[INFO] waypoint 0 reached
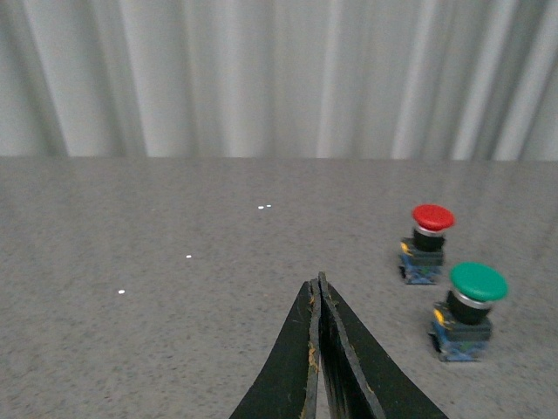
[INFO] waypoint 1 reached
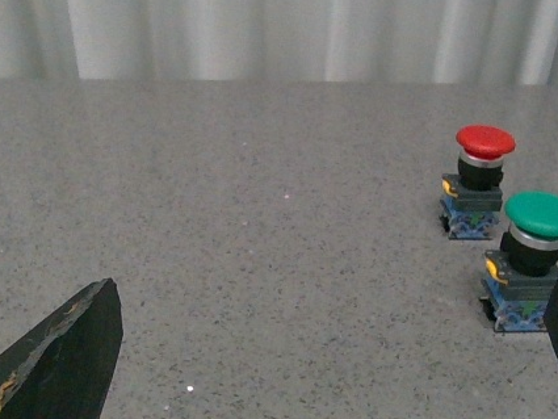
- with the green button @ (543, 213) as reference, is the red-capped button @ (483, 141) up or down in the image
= up
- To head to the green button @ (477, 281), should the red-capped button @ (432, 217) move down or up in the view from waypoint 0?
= down
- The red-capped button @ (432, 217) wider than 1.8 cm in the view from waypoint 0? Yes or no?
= Yes.
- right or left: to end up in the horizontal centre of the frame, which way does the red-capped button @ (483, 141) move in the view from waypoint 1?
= left
